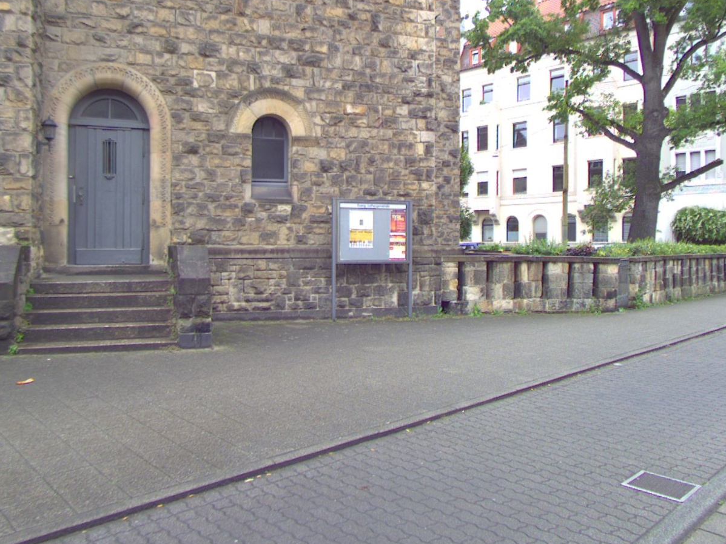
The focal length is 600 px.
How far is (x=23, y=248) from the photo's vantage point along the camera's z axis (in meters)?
7.35

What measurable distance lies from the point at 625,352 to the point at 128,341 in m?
6.29

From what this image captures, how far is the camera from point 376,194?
35.0ft

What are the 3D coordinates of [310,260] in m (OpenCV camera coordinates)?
(-0.89, -0.18, 10.17)

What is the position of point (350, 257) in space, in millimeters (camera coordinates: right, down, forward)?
(-221, -236, 10141)

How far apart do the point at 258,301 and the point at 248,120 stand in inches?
114

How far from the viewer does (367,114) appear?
34.6 feet

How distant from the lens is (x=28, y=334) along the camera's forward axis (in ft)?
22.8

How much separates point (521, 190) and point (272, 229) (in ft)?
137

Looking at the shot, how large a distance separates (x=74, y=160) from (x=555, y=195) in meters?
42.3

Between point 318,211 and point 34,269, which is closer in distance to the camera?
point 34,269

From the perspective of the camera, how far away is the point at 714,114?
2388cm

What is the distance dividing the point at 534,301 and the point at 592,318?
1.11 metres

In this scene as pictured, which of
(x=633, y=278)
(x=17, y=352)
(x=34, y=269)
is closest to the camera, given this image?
(x=17, y=352)

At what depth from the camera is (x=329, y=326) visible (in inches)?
363

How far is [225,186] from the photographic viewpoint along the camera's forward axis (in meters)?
9.72

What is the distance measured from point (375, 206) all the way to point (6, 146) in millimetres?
5638

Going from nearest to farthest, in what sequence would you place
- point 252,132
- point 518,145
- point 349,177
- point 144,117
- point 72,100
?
point 72,100, point 144,117, point 349,177, point 252,132, point 518,145

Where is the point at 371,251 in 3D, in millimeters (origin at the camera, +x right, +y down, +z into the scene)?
(128, -351, 10314)

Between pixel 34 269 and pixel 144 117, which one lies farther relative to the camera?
pixel 144 117

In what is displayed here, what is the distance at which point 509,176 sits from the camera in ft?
162

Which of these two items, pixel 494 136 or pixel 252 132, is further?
pixel 494 136

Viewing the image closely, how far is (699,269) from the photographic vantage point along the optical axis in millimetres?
16179
